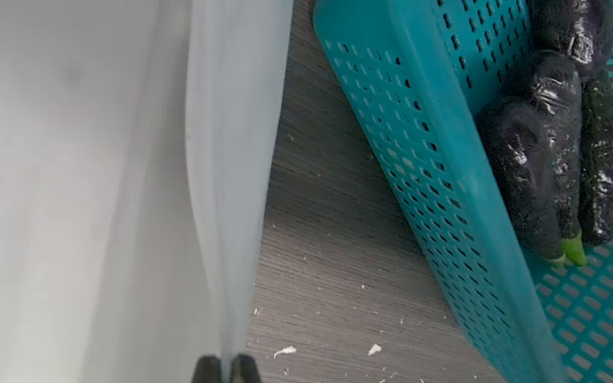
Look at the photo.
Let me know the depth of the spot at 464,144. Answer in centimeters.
15.1
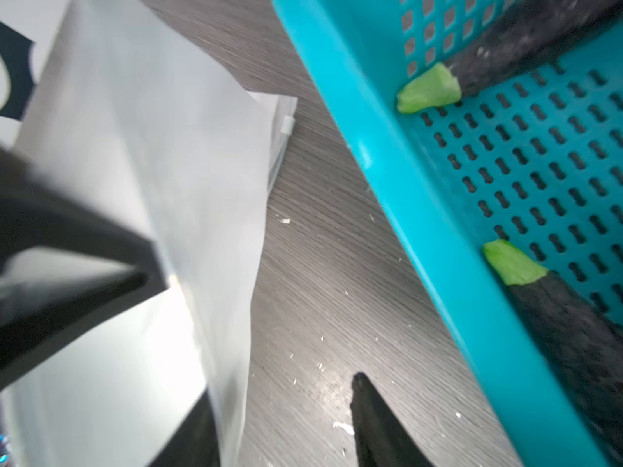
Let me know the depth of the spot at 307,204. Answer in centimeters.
18.9
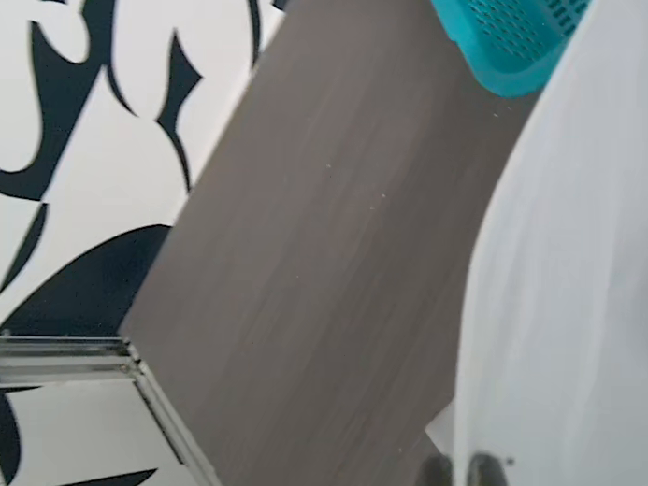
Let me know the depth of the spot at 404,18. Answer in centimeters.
54.9
